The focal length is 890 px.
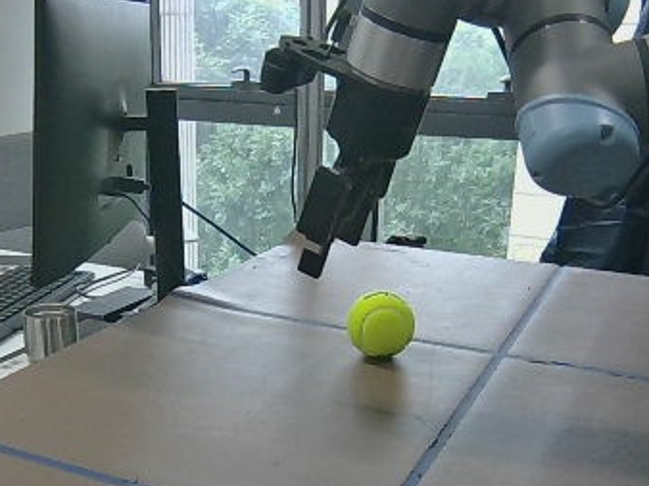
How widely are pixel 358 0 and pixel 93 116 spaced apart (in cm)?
50.9

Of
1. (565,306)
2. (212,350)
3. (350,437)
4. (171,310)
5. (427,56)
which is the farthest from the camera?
(565,306)

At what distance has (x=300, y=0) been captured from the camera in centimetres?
134.4

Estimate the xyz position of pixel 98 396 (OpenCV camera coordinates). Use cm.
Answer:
(-20.3, 13.8, 78.6)

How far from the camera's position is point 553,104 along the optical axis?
600mm

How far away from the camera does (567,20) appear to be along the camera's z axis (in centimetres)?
62.6

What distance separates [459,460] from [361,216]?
206 mm

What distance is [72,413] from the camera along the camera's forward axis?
747 millimetres

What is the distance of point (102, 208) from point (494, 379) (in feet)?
1.863

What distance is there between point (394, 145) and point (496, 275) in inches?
23.74

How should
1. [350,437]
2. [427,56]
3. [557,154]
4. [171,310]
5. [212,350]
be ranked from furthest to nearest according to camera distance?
[171,310]
[212,350]
[350,437]
[427,56]
[557,154]

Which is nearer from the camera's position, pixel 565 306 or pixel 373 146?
pixel 373 146

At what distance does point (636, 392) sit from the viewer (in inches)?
33.07

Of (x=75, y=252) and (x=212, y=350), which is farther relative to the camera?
(x=75, y=252)

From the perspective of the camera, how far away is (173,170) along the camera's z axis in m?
1.217

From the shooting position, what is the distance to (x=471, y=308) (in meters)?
1.088

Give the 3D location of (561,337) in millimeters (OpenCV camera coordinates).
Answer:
(259, 104, 991)

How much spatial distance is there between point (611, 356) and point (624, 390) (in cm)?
9.7

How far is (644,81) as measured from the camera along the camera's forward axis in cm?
59.6

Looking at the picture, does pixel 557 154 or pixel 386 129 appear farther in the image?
pixel 386 129

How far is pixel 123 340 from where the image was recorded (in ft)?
3.054

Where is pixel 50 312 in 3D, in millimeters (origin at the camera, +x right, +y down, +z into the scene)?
(-294, 74, 945)

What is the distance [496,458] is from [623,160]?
249 millimetres
